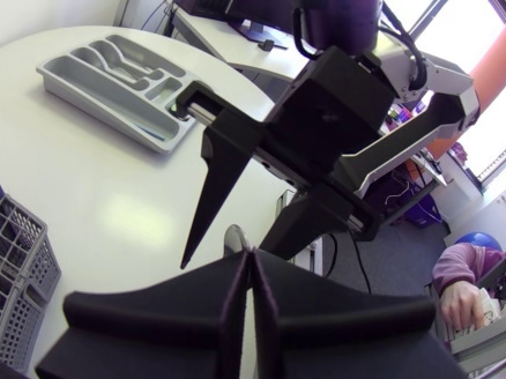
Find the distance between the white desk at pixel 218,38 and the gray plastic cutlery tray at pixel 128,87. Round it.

approximately 28 inches

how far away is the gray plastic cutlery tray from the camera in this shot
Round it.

approximately 18 inches

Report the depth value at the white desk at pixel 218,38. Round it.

approximately 40 inches

